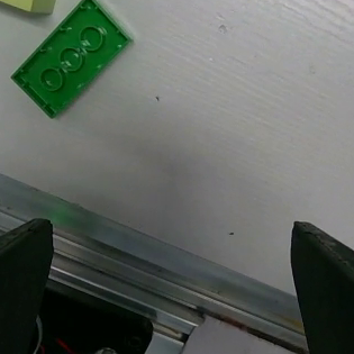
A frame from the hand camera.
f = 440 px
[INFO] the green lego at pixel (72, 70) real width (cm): 3
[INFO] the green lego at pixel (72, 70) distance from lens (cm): 24
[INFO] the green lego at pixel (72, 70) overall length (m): 0.06
